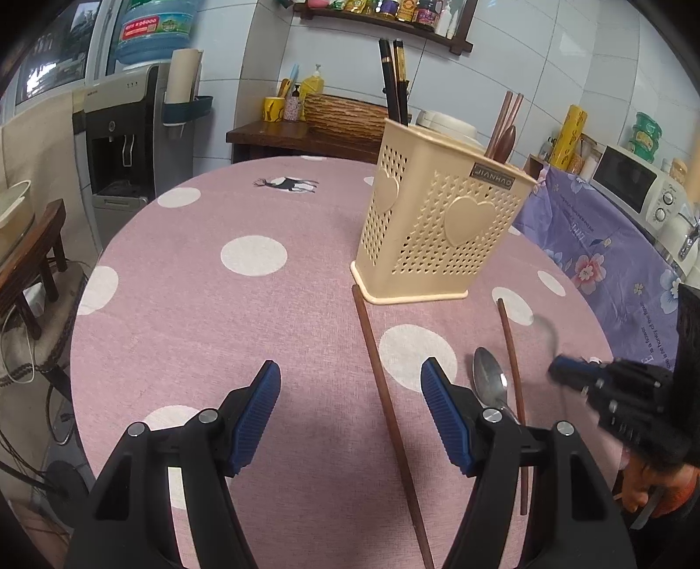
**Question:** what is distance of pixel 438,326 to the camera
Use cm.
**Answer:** Approximately 25 cm.

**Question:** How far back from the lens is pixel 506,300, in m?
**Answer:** Approximately 0.31 m.

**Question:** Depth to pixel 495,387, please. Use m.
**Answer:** Approximately 0.19 m.

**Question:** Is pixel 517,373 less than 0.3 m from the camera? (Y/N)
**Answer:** Y.

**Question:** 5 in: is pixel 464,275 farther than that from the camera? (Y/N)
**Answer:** Y.

